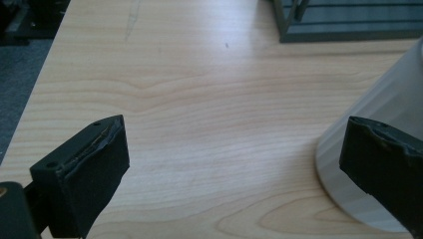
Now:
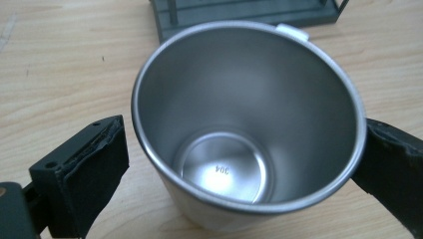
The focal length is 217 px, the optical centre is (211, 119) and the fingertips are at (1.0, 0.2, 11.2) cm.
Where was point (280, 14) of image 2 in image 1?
[398, 22]
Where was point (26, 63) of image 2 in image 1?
[157, 41]
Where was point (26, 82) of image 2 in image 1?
[160, 58]
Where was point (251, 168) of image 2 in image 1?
out of view
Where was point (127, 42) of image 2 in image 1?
[248, 32]
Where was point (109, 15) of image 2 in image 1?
[230, 5]
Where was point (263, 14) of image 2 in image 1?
[382, 20]
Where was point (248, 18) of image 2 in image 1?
[367, 23]
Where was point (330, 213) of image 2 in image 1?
out of view
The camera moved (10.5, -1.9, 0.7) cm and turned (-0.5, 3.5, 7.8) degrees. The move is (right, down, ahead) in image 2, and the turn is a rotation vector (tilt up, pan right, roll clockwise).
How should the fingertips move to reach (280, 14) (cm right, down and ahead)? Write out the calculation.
In image 1: (398, 22)
Lens distortion: small
Corrected for the turn = (398, 22) rotated by (0.5, -3.5, -7.8) degrees = (363, 2)
Parallax in x = 363 - 280 = 83 px
Pixels from centre = 363 - 211 = 152 px
Depth = (focal length * move right - pixels from centre * move ahead) / parallax = (217 * 10.5 - 152 * 0.7) / 83 = (2278.5 - 106.4) / 83 = 2172.1 / 83 = 26.2 cm
Right of the camera: about 8.4 cm
Down from the camera: about -12.8 cm
Offset = (right, down, depth) - fingertips = (8.4, -12.8, 26.2) - (1.0, 0.2, 11.2) = (7.4, -13.0, 15.0) cm
Would the fingertips close on that exact spot? no
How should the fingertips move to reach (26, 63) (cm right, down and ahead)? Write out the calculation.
In image 1: (157, 41)
Lens distortion: small
Corrected for the turn = (157, 41) rotated by (0.5, -3.5, -7.8) degrees = (132, 47)
Parallax in x = 132 - 26 = 106 px
Pixels from centre = 132 - 211 = -79 px
Depth = (focal length * move right - pixels from centre * move ahead) / parallax = (217 * 10.5 - (-79) * 0.7) / 106 = (2278.5 - (-55.3)) / 106 = 2333.8 / 106 = 22.0 cm
Right of the camera: about -19.0 cm
Down from the camera: about -5.8 cm
Offset = (right, down, depth) - fingertips = (-19.0, -5.8, 22.0) - (1.0, 0.2, 11.2) = (-20.0, -6.0, 10.8) cm
Would the fingertips close on that exact spot? no
